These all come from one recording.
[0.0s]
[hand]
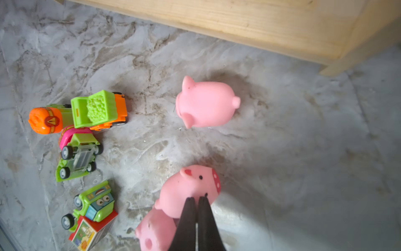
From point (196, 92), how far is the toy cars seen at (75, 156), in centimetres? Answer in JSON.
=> {"result_cm": 13.7}
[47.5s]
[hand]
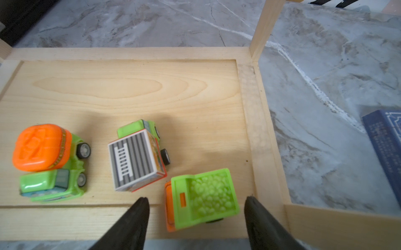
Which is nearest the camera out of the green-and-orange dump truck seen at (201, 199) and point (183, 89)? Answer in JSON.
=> {"result": "green-and-orange dump truck seen at (201, 199)"}
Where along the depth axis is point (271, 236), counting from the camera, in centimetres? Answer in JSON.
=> {"result_cm": 6.4}
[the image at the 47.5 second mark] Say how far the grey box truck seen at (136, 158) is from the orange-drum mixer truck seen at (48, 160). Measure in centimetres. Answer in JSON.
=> {"result_cm": 5.7}
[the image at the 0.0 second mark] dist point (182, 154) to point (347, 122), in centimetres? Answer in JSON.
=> {"result_cm": 11.8}
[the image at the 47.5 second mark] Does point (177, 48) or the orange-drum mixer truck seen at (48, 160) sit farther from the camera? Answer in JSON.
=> {"result": "point (177, 48)"}
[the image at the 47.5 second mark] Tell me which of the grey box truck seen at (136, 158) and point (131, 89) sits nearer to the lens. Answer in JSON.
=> {"result": "grey box truck seen at (136, 158)"}
